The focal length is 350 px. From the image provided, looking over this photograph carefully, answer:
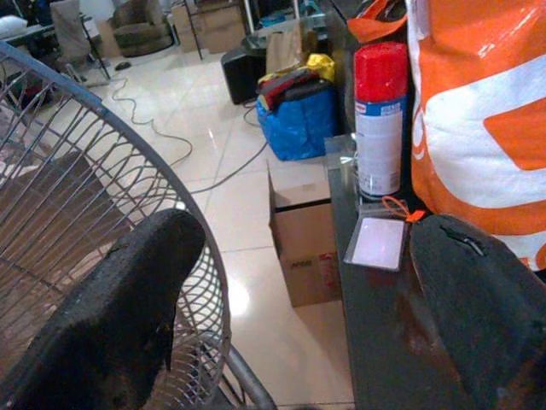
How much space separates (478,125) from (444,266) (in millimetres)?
255

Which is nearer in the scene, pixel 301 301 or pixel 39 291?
pixel 39 291

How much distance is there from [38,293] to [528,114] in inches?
15.43

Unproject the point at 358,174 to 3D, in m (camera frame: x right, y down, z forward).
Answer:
(0.120, -0.044, 0.506)

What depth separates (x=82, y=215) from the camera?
25.1 centimetres

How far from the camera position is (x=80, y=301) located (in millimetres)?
61

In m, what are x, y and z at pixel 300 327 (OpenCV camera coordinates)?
(0.078, 0.388, 1.101)

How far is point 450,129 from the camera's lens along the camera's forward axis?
309 mm

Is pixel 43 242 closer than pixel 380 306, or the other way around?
pixel 43 242

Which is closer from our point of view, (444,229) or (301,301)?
(444,229)

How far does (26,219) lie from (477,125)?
1.148 feet

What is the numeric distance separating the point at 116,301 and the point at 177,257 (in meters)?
0.025

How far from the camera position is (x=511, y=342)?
0.062 meters

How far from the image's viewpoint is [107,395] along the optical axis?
62mm

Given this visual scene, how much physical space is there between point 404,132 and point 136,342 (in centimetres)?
42.9

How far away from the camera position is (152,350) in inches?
2.83

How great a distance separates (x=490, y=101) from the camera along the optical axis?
0.895 ft

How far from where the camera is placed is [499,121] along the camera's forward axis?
0.903 ft

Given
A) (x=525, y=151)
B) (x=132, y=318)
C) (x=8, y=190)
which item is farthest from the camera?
(x=525, y=151)

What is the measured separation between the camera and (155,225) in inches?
3.21

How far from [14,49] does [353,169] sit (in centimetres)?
46.3

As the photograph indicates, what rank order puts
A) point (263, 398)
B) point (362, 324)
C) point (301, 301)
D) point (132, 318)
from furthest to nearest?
point (301, 301), point (263, 398), point (362, 324), point (132, 318)

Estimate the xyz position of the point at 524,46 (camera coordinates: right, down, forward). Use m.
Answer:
(0.176, -0.112, 0.245)
